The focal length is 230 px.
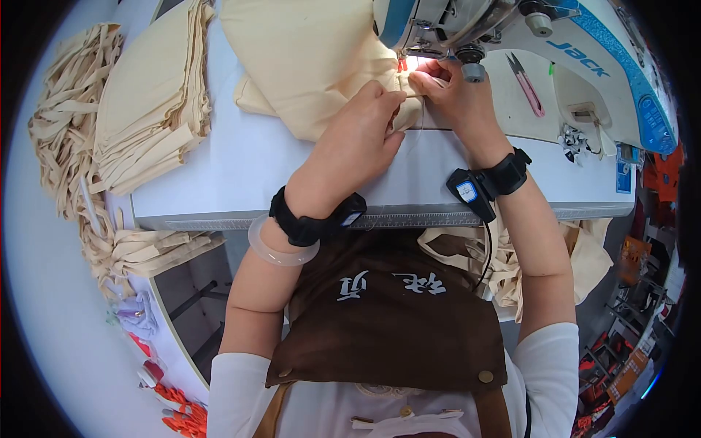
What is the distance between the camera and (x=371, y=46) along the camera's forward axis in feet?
0.666

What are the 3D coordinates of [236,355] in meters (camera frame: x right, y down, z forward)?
(-0.122, 0.152, 0.186)

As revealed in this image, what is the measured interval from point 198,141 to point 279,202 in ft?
0.693

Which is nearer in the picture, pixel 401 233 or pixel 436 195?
pixel 436 195

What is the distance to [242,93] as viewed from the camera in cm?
22.7

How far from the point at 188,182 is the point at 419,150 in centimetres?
34.4

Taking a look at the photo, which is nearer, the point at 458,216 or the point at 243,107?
the point at 243,107

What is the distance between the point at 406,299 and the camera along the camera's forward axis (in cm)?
23.1

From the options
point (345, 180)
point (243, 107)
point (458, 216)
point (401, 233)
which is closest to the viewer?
point (345, 180)

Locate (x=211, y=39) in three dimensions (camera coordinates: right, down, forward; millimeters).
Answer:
(-230, -294, 233)

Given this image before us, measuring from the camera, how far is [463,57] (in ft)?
0.399

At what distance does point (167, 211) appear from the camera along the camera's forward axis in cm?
30.4

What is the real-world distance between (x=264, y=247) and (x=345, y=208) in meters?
0.094

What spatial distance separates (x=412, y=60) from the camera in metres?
0.219

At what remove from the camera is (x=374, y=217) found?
0.283m

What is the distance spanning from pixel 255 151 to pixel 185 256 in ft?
1.320

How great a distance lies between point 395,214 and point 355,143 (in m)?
0.129

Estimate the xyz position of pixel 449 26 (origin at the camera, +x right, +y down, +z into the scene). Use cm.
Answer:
(6.6, -12.5, 9.7)

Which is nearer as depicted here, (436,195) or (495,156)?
(495,156)

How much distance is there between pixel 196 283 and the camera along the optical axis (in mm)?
1199

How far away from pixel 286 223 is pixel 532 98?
363 millimetres

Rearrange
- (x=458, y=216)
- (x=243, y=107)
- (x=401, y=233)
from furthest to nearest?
(x=401, y=233)
(x=458, y=216)
(x=243, y=107)

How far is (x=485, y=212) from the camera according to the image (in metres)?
0.227
